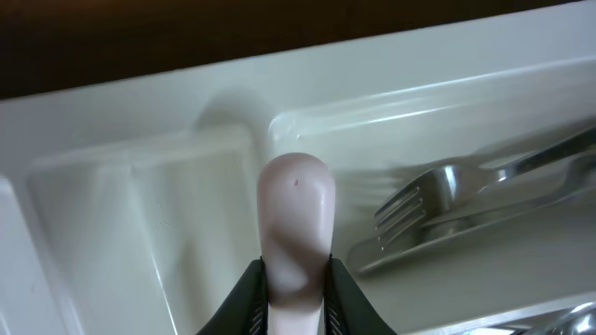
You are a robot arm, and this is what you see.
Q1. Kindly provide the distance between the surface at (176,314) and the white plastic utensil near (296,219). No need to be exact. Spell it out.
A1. twelve centimetres

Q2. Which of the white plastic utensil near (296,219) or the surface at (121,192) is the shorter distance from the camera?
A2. the white plastic utensil near (296,219)

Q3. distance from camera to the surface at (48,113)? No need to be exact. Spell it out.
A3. ten centimetres

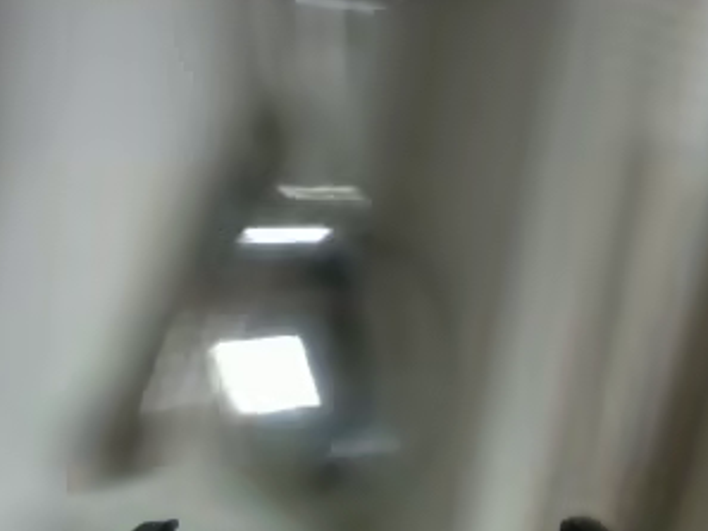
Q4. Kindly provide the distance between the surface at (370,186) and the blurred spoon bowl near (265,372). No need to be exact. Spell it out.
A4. five centimetres

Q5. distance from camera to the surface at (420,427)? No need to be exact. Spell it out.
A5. nineteen centimetres

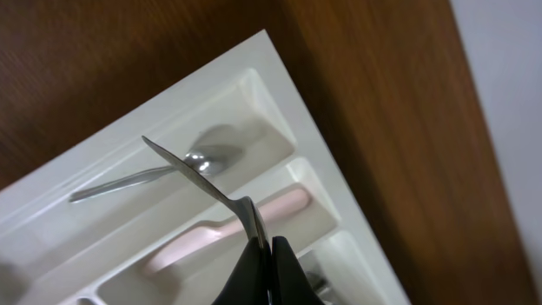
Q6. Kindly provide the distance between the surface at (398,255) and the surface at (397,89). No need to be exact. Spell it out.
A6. twenty centimetres

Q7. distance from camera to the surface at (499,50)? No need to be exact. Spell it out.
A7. twenty-seven centimetres

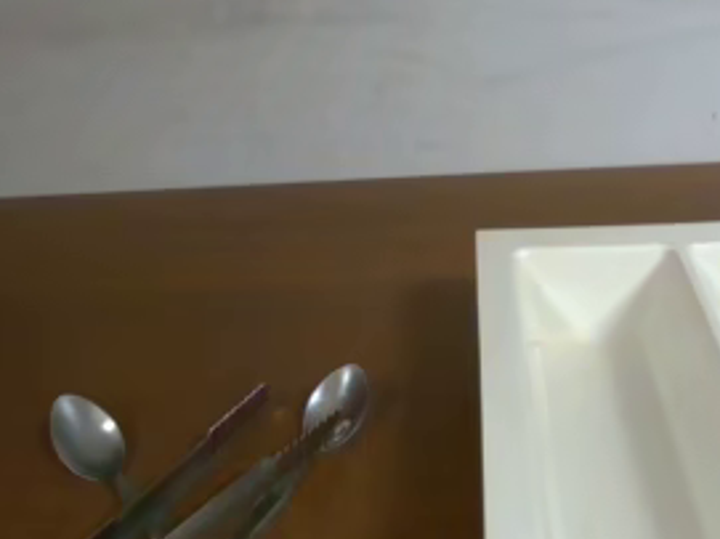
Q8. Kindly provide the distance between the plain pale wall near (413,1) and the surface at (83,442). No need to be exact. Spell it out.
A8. thirty-six centimetres

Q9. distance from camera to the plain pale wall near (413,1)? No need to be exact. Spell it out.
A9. fifty-seven centimetres

